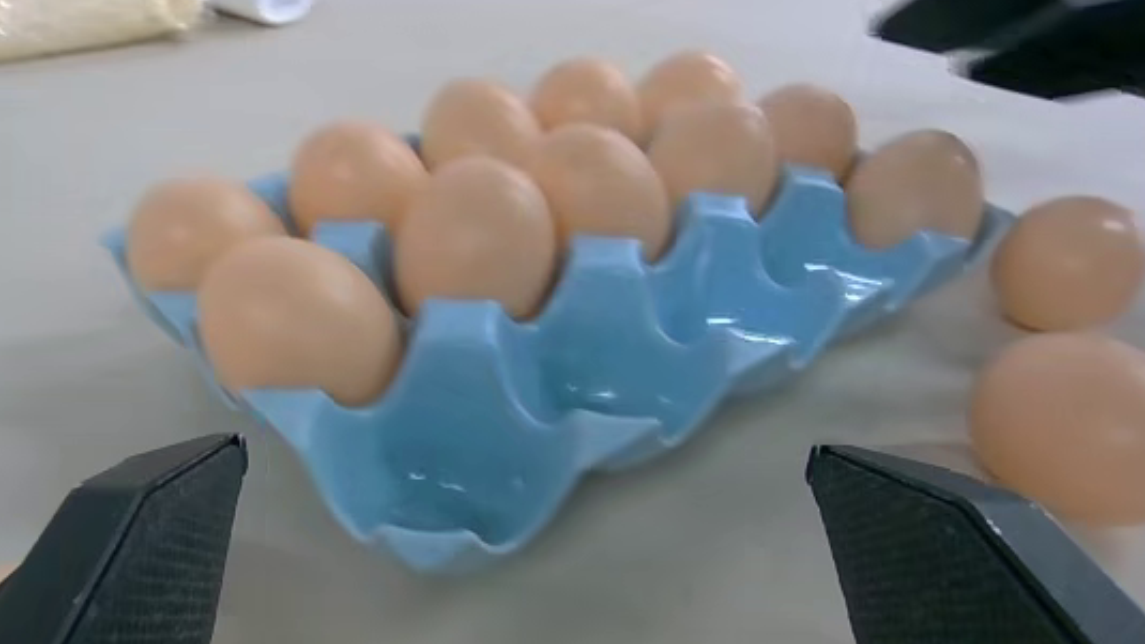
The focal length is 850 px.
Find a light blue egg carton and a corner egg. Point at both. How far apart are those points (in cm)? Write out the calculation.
Light blue egg carton: at (444, 473), depth: about 17.7 cm
Corner egg: at (292, 315), depth: about 16.9 cm
Offset across the image: about 4.4 cm
Depth offset = 17.7 - 16.9 = 0.8 cm
Straight-line distance = sqrt(offset across the image^2 + depth offset^2) = sqrt(4.4^2 + 0.8^2) = 4.5 cm
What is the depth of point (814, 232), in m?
0.24
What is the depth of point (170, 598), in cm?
8.0
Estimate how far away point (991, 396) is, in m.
0.20
